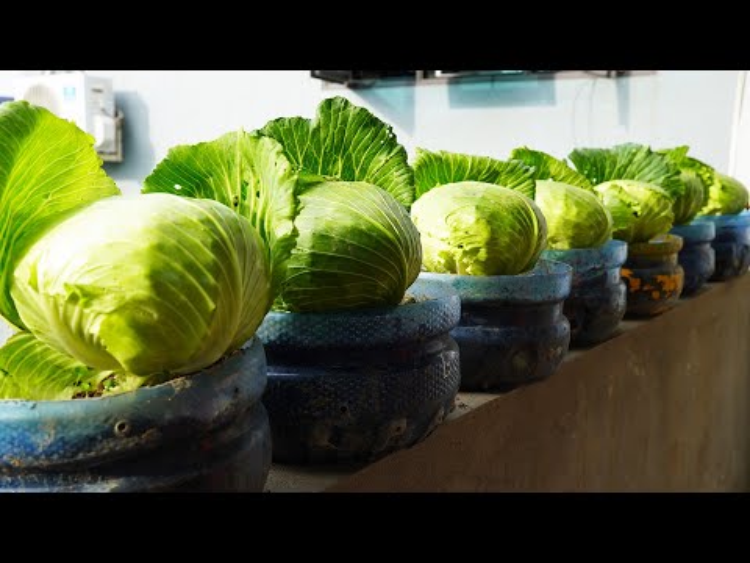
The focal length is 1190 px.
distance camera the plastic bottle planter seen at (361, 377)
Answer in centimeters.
roughly 124.9 centimeters
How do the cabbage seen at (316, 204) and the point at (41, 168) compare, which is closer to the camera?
the point at (41, 168)
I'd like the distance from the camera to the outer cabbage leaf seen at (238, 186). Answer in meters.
roughly 1.216 meters
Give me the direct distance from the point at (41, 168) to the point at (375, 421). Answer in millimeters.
roughly 429 millimeters
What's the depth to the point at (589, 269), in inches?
roughly 74.5 inches
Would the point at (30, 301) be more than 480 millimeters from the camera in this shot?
yes
